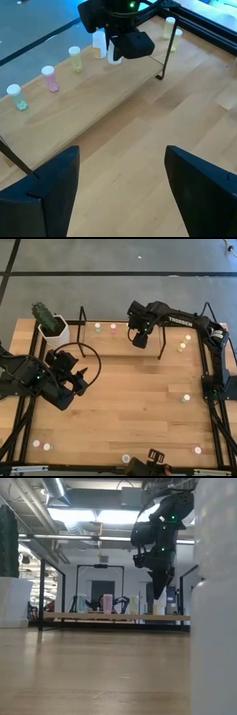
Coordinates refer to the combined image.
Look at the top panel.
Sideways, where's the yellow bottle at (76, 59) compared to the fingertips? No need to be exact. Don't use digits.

Left by seventy-three millimetres

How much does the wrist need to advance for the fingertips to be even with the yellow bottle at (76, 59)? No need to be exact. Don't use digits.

Four hundred twenty-four millimetres

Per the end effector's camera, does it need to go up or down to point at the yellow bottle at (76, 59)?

Up

